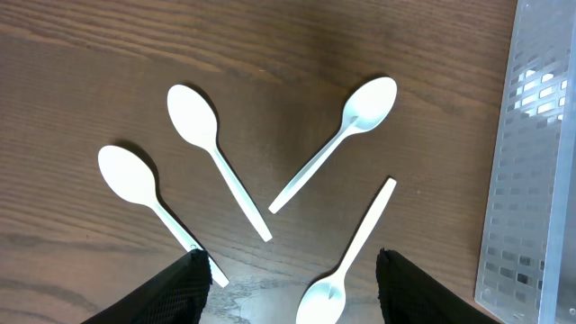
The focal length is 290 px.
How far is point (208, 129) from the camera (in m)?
0.277
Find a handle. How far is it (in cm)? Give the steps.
Pixel: (237, 188)
Edges: (213, 150), (269, 240)
Size in pixels = sqrt((269 - 213)^2 + (240 - 150)^2) = 106 px
Physical size: about 10.0 cm
Distance = focal length * physical size / size in pixels = 290 * 10.0 / 106 = 27.4 cm
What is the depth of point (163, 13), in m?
0.297
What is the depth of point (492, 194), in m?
0.277
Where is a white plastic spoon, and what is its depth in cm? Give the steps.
Pixel: (193, 117)
Edges: (172, 86), (271, 235)
Size in pixels = sqrt((271 - 172)^2 + (235 - 86)^2) = 179 px
Physical size: about 16.8 cm
Distance = focal length * physical size / size in pixels = 290 * 16.8 / 179 = 27.2 cm
